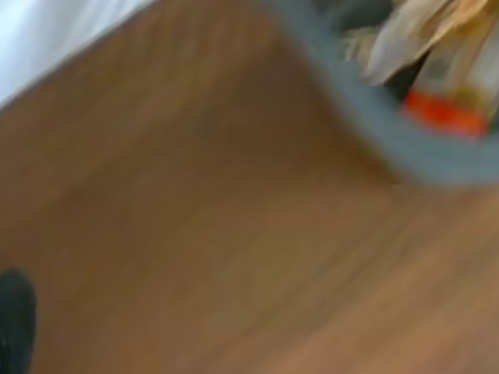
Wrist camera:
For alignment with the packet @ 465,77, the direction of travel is right.
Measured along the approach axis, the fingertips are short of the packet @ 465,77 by 0.348 meters.
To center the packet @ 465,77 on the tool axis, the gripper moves 0.138 meters to the right and 0.093 meters down.
